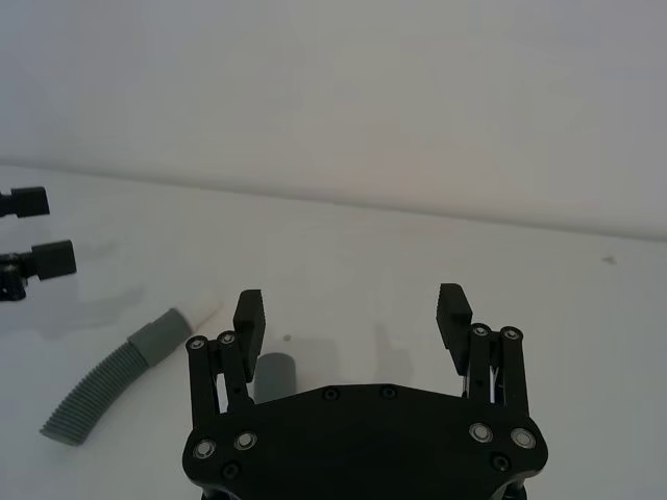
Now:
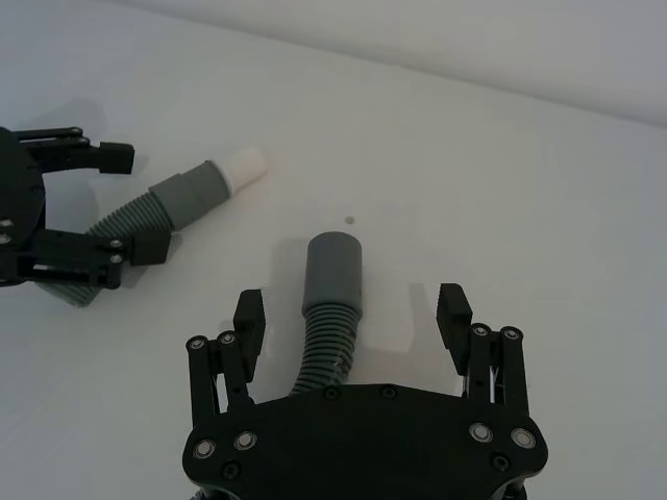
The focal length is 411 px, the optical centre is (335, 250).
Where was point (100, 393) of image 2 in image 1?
out of view
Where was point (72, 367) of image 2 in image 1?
out of view
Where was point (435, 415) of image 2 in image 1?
on the gripper
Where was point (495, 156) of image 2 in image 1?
[384, 289]
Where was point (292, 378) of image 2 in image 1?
hidden
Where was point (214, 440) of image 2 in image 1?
on the gripper
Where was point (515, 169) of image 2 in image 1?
[398, 297]
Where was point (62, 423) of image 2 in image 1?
out of view
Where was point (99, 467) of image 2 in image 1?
out of view
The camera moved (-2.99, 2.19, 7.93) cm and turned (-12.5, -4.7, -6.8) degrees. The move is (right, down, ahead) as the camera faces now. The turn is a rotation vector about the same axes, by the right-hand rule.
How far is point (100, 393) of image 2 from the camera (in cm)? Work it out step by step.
Match in image 1: out of view, so can't triangulate
Depth ≈ 17.2 cm
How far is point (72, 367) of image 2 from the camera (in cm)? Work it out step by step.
Match in image 1: out of view, so can't triangulate
Depth ≈ 17.8 cm
